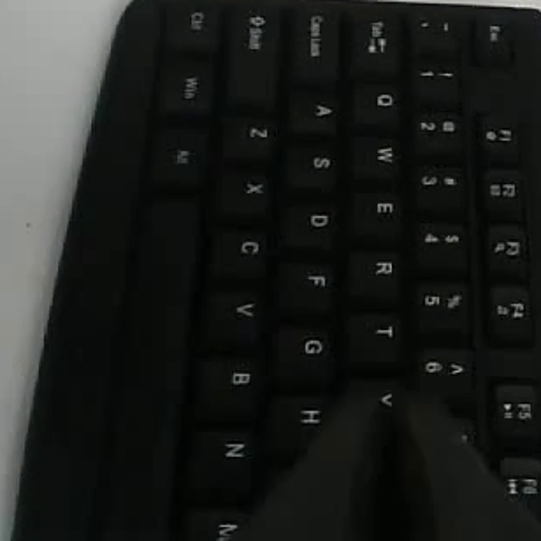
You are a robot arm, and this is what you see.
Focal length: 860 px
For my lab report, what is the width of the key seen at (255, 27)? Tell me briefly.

Somewhere near 1.5 centimeters.

